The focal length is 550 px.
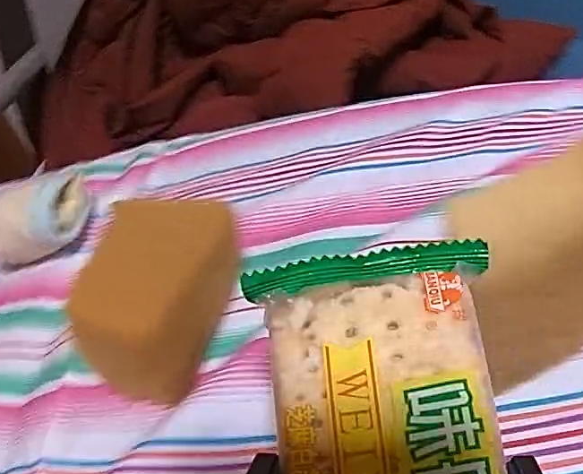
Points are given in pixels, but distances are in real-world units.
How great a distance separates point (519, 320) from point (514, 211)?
0.113 feet

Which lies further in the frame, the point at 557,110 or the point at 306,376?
the point at 557,110

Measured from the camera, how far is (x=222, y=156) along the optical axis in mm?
336

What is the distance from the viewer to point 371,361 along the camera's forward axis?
0.374 feet

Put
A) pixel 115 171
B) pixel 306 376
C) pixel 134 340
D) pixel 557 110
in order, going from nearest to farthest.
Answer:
1. pixel 306 376
2. pixel 134 340
3. pixel 557 110
4. pixel 115 171

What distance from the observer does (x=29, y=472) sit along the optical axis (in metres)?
0.212

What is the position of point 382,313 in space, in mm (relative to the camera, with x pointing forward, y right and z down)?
(121, 20, 17)

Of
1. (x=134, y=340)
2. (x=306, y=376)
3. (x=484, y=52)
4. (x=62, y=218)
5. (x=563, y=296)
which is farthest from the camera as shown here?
(x=484, y=52)

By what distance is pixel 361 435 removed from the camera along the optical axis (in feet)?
0.344

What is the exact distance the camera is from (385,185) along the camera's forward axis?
0.877ft

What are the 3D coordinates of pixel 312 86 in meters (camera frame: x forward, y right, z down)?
(0.477, 0.016, -0.133)

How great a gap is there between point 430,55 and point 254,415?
1.553 ft

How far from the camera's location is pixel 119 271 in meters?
0.203

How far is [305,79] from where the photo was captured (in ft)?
1.599

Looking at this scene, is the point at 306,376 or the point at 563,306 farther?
the point at 563,306

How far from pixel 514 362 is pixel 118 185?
28.7 cm

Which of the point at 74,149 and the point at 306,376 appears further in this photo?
the point at 74,149

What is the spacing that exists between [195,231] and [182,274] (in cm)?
2.4

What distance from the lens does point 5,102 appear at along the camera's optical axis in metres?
0.866

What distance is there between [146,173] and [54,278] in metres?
0.090

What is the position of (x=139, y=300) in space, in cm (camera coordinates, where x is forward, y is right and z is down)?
(19.1, -5.5, 2.1)

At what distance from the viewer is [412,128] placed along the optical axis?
11.58 inches

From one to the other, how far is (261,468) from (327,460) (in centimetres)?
1.4
